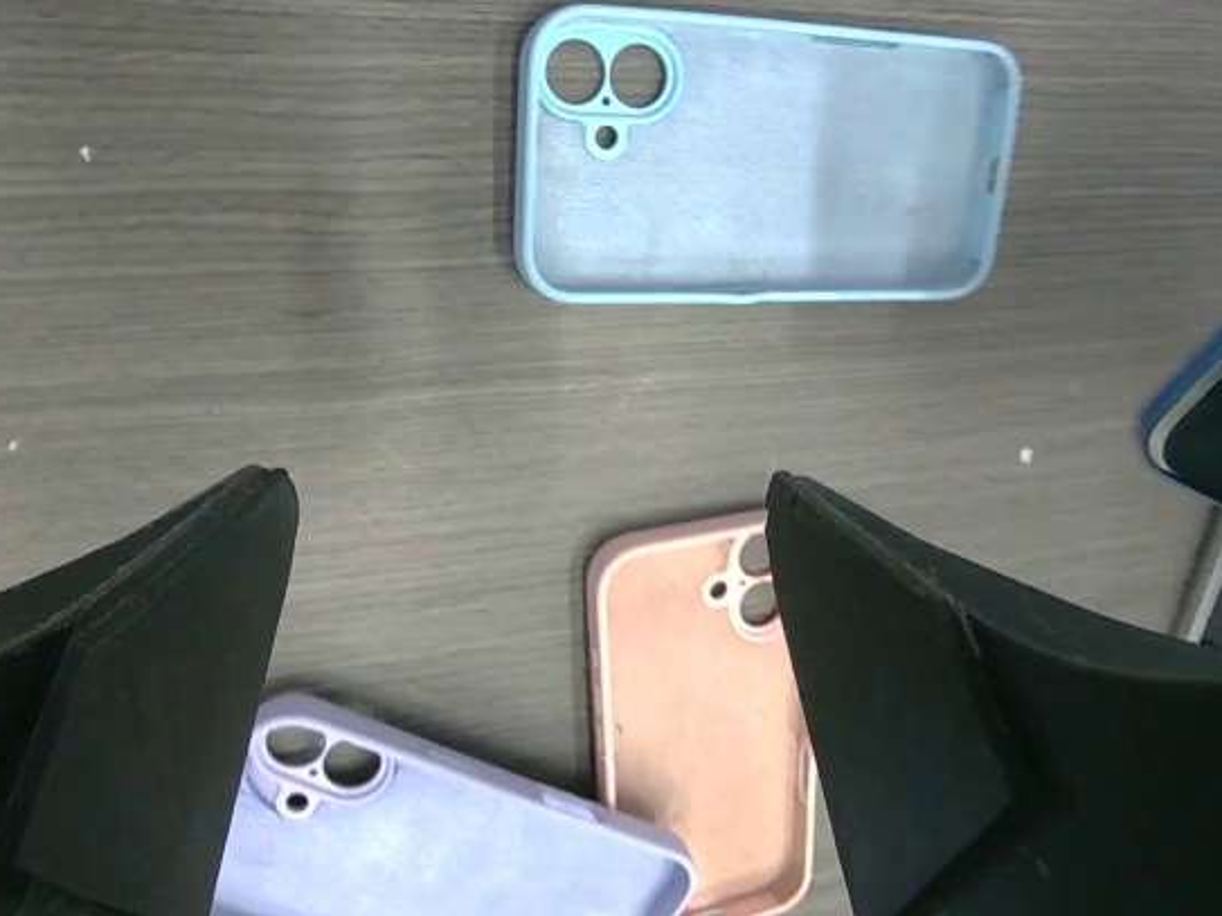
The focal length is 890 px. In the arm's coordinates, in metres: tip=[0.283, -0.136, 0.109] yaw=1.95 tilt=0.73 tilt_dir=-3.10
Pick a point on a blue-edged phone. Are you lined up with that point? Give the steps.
Blue-edged phone: at (1205, 428)
Going straight down, the gripper lands at: (430, 382)
Gap right in the picture ≈ 0.152 m
Gap up in the picture ≈ 0.000 m
Picture right, in the arm's axes = (cos(yaw), sin(yaw)) = (cos(1.95), sin(1.95)) = (-0.370, 0.929)
Picture up, in the arm's axes = (-sin(yaw), cos(yaw)) = (-0.929, -0.370)
Move = gap right · picture right + gap up · picture up = 0.152 · (-0.370, 0.929) + 0.000 · (-0.929, -0.370) = (-0.056, 0.141) m
New position = tip + move = (0.283, -0.136) + (-0.056, 0.141) = (0.227, 0.005) m
Length of the move = √((-0.056)² + 0.141²) = 0.152 m
Lined up (within 0.02 m)? 0.152 ≥ 0.02, so no
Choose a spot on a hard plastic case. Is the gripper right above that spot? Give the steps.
Hard plastic case: at (705, 755)
Going straight down, the gripper lands at: (430, 382)
Gap right in the picture ≈ 0.088 m
Gap up in the picture ≈ -0.132 m
Picture right, in the arm's axes = (cos(yaw), sin(yaw)) = (cos(1.95), sin(1.95)) = (-0.370, 0.929)
Picture up, in the arm's axes = (-sin(yaw), cos(yaw)) = (-0.929, -0.370)
Move = gap right · picture right + gap up · picture up = 0.088 · (-0.370, 0.929) + (-0.132) · (-0.929, -0.370) = (0.090, 0.131) m
New position = tip + move = (0.283, -0.136) + (0.090, 0.131) = (0.373, -0.005) m
Length of the move = √(0.090² + 0.131²) = 0.159 m
Lined up (within 0.02 m)? 0.159 ≥ 0.02, so no
